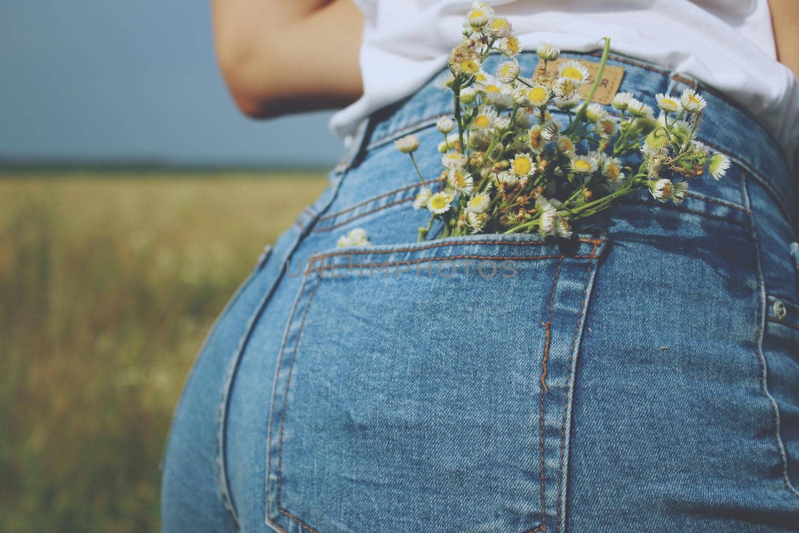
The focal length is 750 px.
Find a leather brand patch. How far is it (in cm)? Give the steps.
Position in the image: (604, 84)
Opposite edges: (539, 60), (618, 87)
Span in pixels = √((618 - 539)² + (87 - 60)²) = 83 px
True span ≈ 4.8 cm
Depth = focal length × true span / span in pixels = 750 × 4.8 / 83 = 43.4 cm
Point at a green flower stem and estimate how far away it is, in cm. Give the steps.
Position in the image: (595, 82)
Opposite edges: (579, 123), (609, 37)
Span in pixels = √((609 - 579)² + (123 - 37)²) = 91 px
True span ≈ 4.9 cm
Depth = focal length × true span / span in pixels = 750 × 4.9 / 91 = 40.4 cm
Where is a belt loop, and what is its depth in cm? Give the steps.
Position in the image: (354, 148)
Opposite edges: (340, 173), (368, 118)
Span in pixels = √((368 - 340)² + (173 - 118)²) = 62 px
True span ≈ 4.2 cm
Depth = focal length × true span / span in pixels = 750 × 4.2 / 62 = 50.8 cm
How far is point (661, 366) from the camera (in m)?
0.374
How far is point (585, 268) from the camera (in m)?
0.382
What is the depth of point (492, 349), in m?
0.379
